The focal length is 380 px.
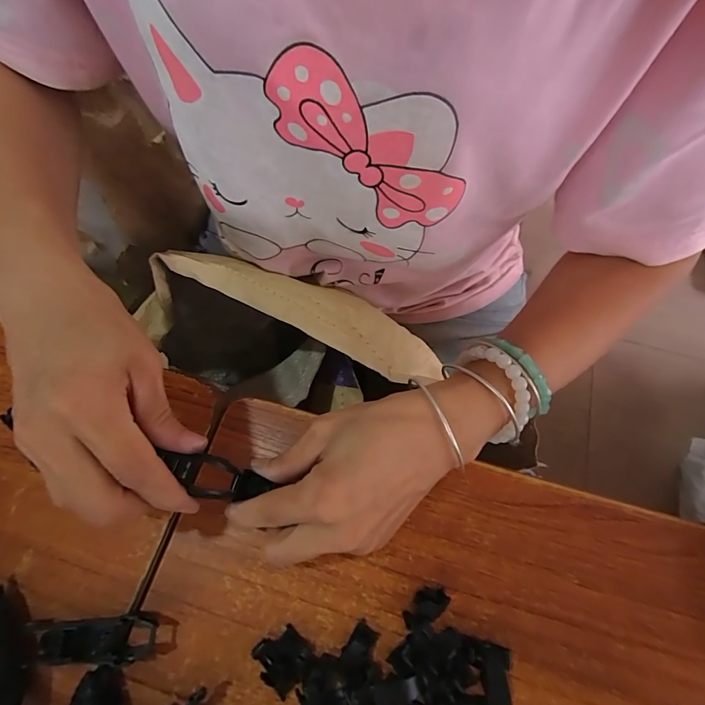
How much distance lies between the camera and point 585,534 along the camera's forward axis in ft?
0.711

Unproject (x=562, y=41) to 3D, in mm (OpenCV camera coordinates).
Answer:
(71, -106, 130)

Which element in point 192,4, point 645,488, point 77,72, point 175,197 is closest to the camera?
point 192,4

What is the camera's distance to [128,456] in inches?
6.39

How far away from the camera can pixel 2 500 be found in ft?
0.781

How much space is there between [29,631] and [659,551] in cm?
34.7

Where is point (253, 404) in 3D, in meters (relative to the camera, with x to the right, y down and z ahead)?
(-0.065, 0.034, 0.253)

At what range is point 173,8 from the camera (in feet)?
0.467

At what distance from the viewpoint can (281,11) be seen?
135mm

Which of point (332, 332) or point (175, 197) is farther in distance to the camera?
point (175, 197)

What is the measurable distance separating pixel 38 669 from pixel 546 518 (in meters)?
0.285

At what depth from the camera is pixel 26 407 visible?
0.494 feet

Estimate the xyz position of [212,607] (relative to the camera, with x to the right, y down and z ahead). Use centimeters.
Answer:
(-7.7, 14.0, 21.0)

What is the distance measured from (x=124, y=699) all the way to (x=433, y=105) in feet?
1.020

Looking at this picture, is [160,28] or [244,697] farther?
[244,697]

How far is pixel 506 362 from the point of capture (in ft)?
0.671

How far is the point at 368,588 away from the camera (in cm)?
21.1

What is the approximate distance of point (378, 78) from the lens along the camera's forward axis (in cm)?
14.2

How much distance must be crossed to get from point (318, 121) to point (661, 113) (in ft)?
0.482

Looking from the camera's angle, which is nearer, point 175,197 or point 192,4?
point 192,4

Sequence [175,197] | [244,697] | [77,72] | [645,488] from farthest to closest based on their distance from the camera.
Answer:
1. [645,488]
2. [175,197]
3. [77,72]
4. [244,697]

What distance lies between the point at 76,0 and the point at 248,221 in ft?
0.429

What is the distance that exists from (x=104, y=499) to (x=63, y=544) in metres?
0.102
